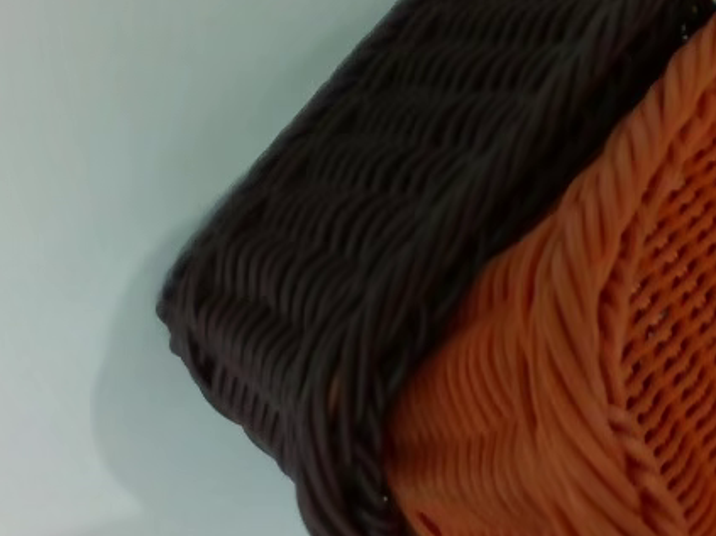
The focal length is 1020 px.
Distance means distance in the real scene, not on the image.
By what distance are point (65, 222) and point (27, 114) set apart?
0.098 ft

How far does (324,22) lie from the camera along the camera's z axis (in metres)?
0.297

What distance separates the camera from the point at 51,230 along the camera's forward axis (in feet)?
0.860

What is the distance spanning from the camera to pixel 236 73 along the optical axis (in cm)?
28.2

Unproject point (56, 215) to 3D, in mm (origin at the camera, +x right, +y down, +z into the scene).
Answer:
(-75, -13, 261)

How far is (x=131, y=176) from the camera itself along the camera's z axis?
271 millimetres

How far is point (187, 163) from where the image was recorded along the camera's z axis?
0.281m

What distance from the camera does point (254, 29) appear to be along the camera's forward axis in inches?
11.11

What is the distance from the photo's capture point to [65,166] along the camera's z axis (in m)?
0.258

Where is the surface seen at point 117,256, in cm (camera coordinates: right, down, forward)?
(-6.3, -0.3, 27.7)

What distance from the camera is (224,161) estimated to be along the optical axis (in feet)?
0.948

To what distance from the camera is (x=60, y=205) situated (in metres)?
0.261

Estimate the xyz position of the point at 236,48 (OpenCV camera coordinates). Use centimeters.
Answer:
(-3.3, -6.0, 28.0)

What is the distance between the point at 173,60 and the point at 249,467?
135 mm

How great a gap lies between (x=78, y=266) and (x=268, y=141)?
64 millimetres
